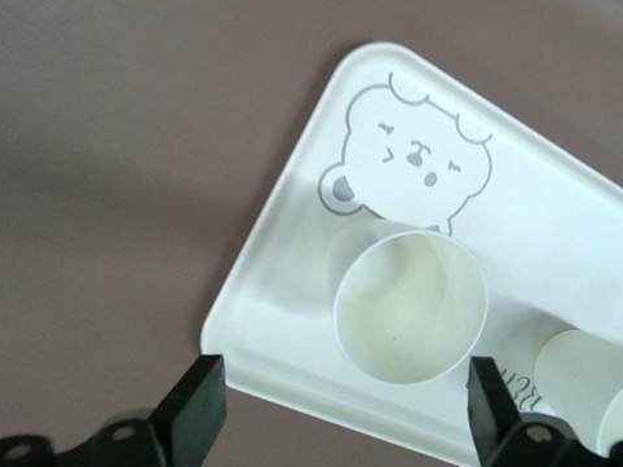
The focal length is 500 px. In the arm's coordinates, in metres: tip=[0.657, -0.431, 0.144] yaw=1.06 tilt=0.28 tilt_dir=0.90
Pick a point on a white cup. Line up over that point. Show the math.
White cup: pixel (410, 307)
Going straight down, the gripper lands at: (295, 277)
Gap right in the picture ≈ 0.067 m
Gap up in the picture ≈ -0.022 m
Picture right, in the arm's axes = (cos(yaw), sin(yaw)) = (cos(1.06), sin(1.06)) = (0.489, 0.872)
Picture up, in the arm's axes = (-sin(yaw), cos(yaw)) = (-0.872, 0.489)
Move = gap right × picture right + gap up × picture up = 0.067 × (0.489, 0.872) + (-0.022) × (-0.872, 0.489) = (0.052, 0.048) m
Goal = tip + move = (0.657, -0.431) + (0.052, 0.048) = (0.709, -0.383) m
Length of the move = √(0.052² + 0.048²) = 0.071 m
Lined up to begin with (within 0.02 m)? 0.071 ≥ 0.02, so no
